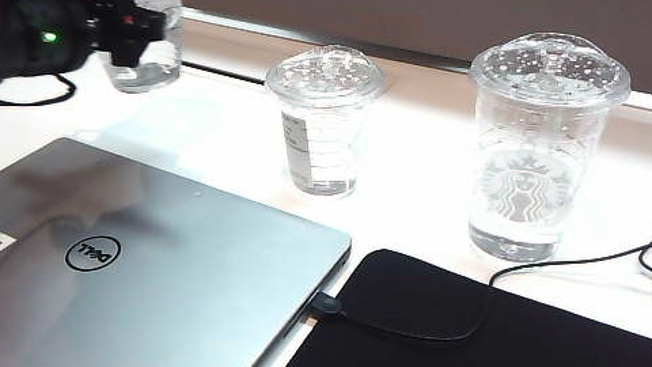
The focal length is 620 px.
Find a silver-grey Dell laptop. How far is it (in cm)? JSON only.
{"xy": [109, 290], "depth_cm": 43.1}
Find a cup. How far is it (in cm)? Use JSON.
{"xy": [549, 86], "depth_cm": 38.7}
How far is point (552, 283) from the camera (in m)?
0.449
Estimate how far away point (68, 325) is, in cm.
40.5
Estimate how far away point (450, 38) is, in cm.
72.6
